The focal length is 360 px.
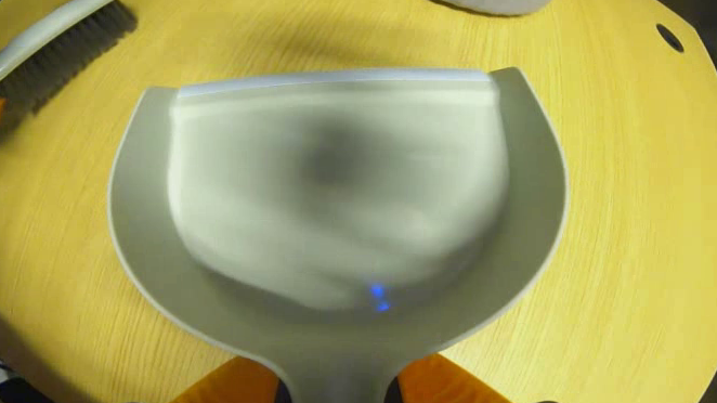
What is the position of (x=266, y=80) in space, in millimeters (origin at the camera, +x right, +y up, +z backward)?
(-47, 71, -165)

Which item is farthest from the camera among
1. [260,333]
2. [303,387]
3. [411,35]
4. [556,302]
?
[411,35]

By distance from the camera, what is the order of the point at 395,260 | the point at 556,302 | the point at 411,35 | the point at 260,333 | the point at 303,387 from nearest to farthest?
the point at 303,387 < the point at 260,333 < the point at 395,260 < the point at 556,302 < the point at 411,35

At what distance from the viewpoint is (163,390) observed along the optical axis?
0.161 metres

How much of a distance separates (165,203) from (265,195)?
0.055 m

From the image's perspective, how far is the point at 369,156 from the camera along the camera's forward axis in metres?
0.170

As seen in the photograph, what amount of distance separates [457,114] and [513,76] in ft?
0.132

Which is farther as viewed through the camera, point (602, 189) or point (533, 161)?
point (602, 189)

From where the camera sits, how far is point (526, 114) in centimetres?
15.5

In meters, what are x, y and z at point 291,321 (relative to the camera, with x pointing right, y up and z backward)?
(-0.029, -0.061, -0.144)

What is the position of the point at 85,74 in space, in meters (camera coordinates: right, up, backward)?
(-0.234, 0.122, -0.208)

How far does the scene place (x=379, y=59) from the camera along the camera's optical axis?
0.758 ft

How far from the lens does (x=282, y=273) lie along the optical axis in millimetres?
158

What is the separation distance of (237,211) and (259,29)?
0.171 m

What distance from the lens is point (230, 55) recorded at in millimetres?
222

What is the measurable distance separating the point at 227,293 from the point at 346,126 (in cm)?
11.0

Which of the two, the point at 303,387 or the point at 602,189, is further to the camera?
the point at 602,189

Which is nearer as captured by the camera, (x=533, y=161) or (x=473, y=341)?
(x=533, y=161)

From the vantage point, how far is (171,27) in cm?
22.5

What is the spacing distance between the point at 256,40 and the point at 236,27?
1.04 inches

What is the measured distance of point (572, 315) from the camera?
7.70 inches

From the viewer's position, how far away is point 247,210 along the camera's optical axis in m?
0.165

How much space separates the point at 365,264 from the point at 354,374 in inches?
2.47
